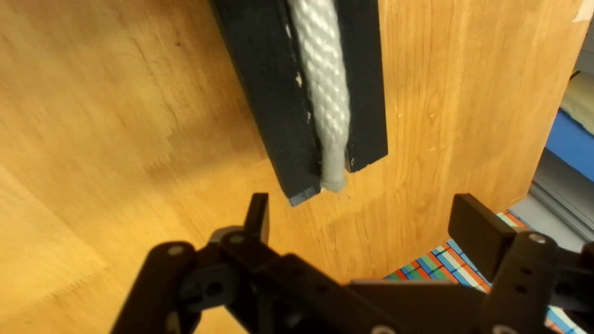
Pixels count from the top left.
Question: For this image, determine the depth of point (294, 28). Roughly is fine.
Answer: 14 cm

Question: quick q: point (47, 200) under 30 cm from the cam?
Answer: yes

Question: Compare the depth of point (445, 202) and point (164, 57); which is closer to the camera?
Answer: point (164, 57)

